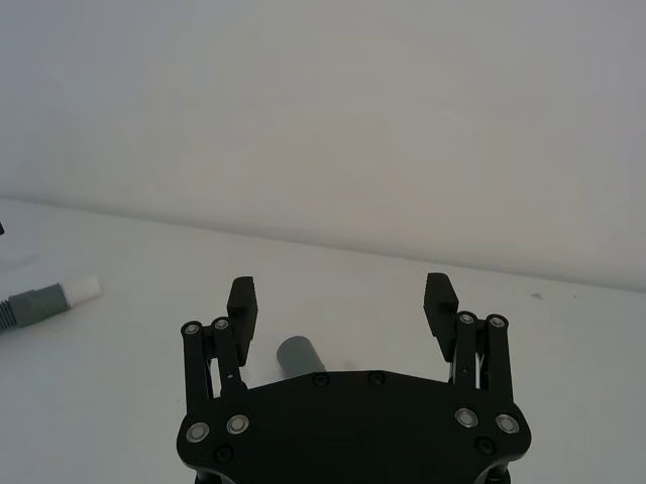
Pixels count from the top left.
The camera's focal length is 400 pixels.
Q1. What is the depth value of point (144, 373)?
A1. Close to 317 mm.

Q2. Figure out whether point (507, 187) or point (132, 230) is nearer the camera.
A2. Point (507, 187).

Q3. I'd like the distance from the camera to point (541, 273).
A3. That's 467 mm.

Q4. Estimate the distance that separates point (396, 240) and point (112, 393).
A4. 325 mm

Q5. Please determine whether point (195, 446) is closer to the camera than point (112, 393). (Y/N)
A5. Y

